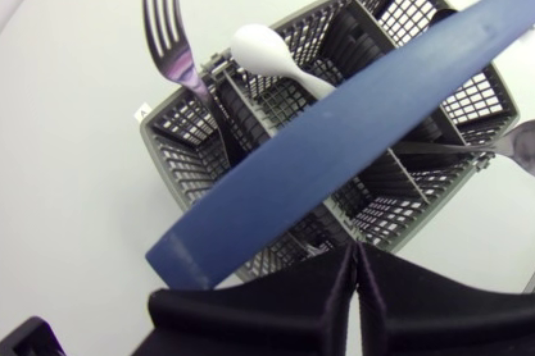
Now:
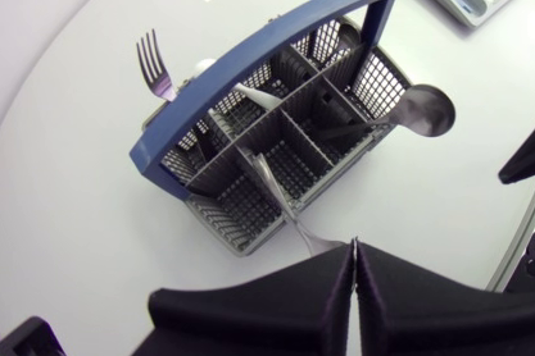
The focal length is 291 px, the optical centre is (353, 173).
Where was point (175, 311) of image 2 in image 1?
on the gripper
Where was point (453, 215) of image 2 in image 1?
[497, 234]
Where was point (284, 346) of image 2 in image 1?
on the gripper
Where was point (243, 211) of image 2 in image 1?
hidden
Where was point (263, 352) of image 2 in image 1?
on the gripper
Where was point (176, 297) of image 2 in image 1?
on the gripper
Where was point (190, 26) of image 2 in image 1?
out of view
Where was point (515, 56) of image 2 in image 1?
out of view
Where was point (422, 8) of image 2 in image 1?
out of view
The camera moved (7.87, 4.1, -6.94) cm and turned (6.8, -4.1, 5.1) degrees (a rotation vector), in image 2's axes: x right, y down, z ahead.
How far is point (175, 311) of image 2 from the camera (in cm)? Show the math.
In image 1: it moves with the camera, so can't triangulate
Estimated depth ≈ 3.8 cm
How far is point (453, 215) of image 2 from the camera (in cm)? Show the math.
In image 1: (497, 234)
Lens distortion: too large to triangulate
Estimated depth ≈ 38.0 cm
